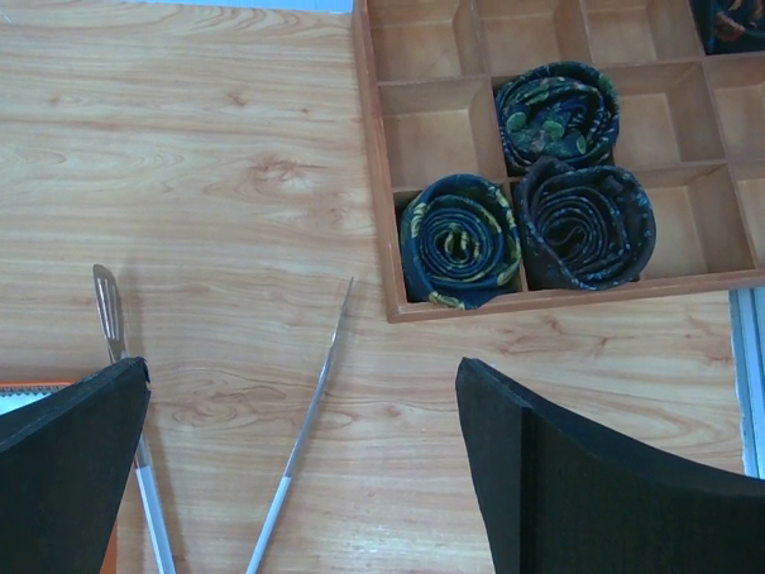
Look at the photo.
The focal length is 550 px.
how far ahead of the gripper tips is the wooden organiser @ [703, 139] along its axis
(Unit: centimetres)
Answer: 28.0 cm
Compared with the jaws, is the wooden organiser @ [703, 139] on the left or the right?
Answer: right
